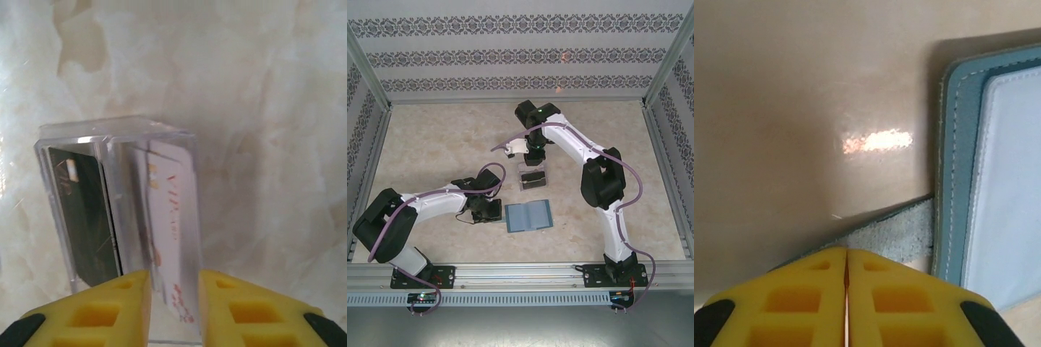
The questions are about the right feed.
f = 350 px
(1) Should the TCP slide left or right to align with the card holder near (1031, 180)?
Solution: right
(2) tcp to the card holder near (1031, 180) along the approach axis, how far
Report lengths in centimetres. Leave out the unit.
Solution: 1.9
